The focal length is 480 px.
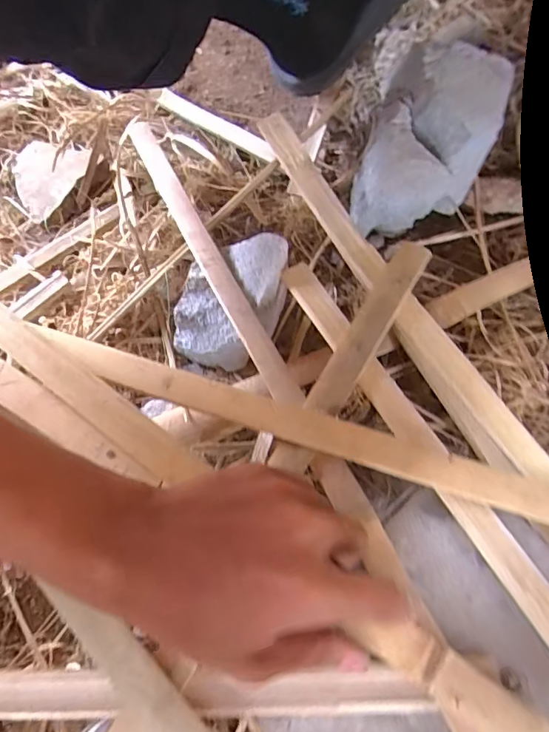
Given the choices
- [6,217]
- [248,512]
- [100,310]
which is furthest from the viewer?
[6,217]

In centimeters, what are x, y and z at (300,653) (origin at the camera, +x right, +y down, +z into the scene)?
(1.2, 13.8, 22.9)

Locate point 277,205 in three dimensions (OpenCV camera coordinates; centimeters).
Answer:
(0.3, -16.0, 47.4)

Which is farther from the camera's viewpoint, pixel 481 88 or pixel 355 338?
pixel 481 88

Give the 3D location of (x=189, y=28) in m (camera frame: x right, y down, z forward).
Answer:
(-0.065, -0.259, 0.366)

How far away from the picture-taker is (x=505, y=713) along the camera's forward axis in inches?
9.33

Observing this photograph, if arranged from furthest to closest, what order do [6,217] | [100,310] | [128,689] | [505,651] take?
[6,217]
[100,310]
[505,651]
[128,689]

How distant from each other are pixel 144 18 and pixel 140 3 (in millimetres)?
12

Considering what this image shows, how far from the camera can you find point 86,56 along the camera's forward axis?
0.32 metres

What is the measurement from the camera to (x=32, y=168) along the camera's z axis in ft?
1.53

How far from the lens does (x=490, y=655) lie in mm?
264

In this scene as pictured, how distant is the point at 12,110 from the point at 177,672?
0.53m

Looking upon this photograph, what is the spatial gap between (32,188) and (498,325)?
45.6 centimetres

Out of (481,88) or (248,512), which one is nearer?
(248,512)

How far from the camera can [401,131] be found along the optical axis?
1.425ft

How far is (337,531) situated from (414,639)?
3.08 inches

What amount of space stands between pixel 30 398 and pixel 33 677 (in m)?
0.15

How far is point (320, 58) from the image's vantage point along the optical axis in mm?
435

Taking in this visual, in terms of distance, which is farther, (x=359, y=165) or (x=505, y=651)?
(x=359, y=165)

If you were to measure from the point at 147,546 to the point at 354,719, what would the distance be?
6.09 inches

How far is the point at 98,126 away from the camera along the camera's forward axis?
463 millimetres

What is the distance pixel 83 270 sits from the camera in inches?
16.85

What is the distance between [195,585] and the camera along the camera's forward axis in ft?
0.67
